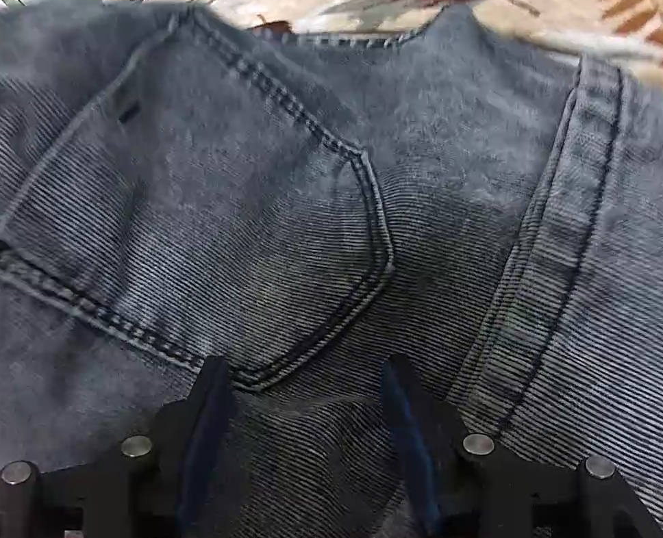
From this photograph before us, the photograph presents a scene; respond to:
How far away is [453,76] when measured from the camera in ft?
0.479

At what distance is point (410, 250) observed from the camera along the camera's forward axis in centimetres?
12.9

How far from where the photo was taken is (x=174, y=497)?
65 mm

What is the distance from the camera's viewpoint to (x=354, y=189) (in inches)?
5.72

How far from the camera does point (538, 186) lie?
0.119 m

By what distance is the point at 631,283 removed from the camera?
0.312ft

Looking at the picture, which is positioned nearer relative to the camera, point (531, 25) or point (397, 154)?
point (397, 154)

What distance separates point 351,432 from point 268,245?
6.8cm

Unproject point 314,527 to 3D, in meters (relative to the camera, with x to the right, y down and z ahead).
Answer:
(-0.003, 0.072, 0.101)

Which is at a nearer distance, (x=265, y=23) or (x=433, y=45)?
(x=433, y=45)

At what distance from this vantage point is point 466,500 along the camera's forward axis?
6.7cm

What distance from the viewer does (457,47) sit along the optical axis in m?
0.151

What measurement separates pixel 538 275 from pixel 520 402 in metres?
0.035

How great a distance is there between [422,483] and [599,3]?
0.272 m

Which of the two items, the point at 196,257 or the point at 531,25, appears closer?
the point at 196,257

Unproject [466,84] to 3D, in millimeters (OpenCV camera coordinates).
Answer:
(53, -70, 144)

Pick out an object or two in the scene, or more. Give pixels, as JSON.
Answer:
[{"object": "jeans", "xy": [226, 196]}]

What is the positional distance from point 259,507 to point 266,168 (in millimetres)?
116
